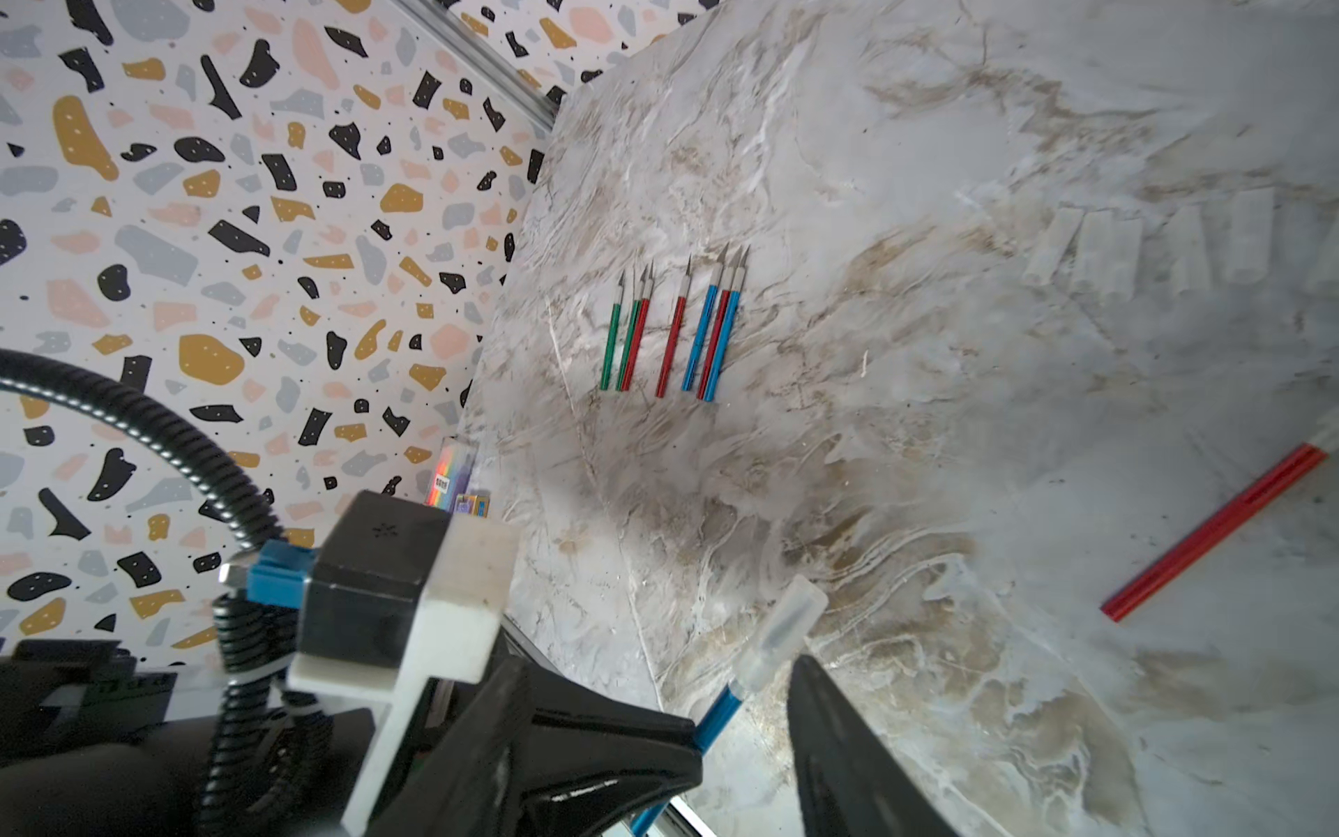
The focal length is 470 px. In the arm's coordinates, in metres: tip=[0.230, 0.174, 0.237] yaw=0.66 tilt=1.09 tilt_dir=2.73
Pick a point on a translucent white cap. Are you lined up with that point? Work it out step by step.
Translucent white cap: pixel (778, 637)
Spot straight below the gripper: (950, 661)
Gap right in the image ≈ -0.012 m
Gap up in the image ≈ 0.008 m
Image right, in the arm's axes = (cos(yaw), sin(yaw)) = (cos(0.66), sin(0.66)) = (0.790, 0.613)
Image up, in the arm's axes = (-sin(yaw), cos(yaw)) = (-0.613, 0.790)
Move = gap right · image right + gap up · image up = -0.012 · (0.790, 0.613) + 0.008 · (-0.613, 0.790) = (-0.014, -0.001) m
Goal = tip + move = (0.230, 0.174) + (-0.014, -0.001) = (0.216, 0.173) m
Length of the move = √((-0.014)² + (-0.001)²) = 0.014 m
Lined up (within 0.02 m)? 0.014 < 0.02, so yes
